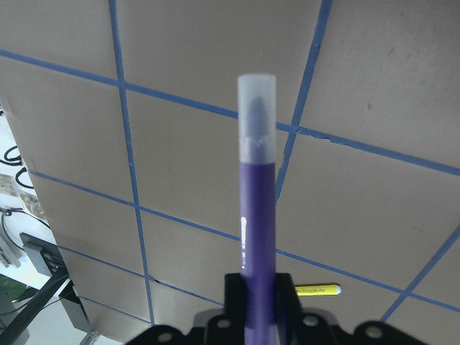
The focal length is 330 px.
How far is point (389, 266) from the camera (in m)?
0.508
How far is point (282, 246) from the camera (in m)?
0.557
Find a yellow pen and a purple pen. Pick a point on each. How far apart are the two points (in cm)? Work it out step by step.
Yellow pen: at (328, 289), depth ≈ 57.5 cm
Purple pen: at (256, 88), depth ≈ 13.3 cm
Offset in the image plane ≈ 28.1 cm
Depth offset = 57.5 − 13.3 = 44.2 cm
Straight-line distance = √(offset in the image plane² + depth offset²) = √(28.1² + 44.2²) = 52.4 cm
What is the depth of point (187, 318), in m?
0.835
